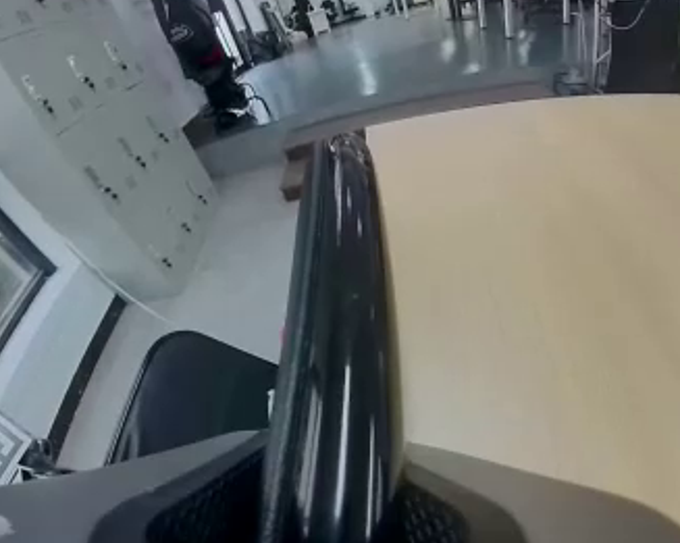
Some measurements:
Estimate depth: point (x=566, y=69). Answer in centimeters.
approx. 159.6cm
From the camera, how far is point (x=342, y=117) in centimeters?
approx. 193.5cm
Depth reading at point (x=146, y=217) in centimeters?
approx. 136.3cm
Estimate the distance that separates point (x=342, y=117) and point (x=566, y=69). Answer in centimeters.
approx. 149.7cm
Depth reading at point (x=53, y=188) in centimeters?
approx. 101.8cm
